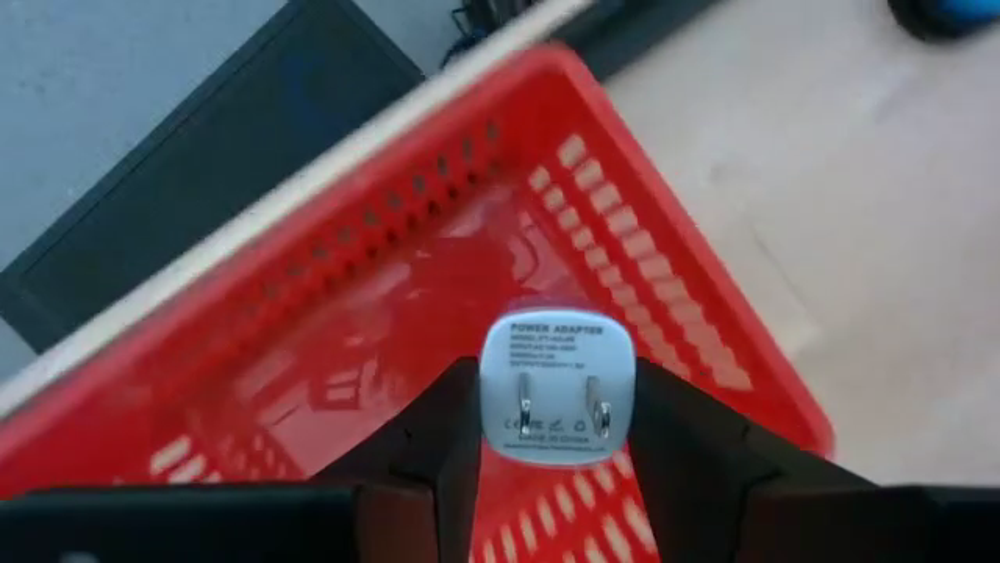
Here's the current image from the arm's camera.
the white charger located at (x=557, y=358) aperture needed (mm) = 28
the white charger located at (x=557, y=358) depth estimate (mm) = 93
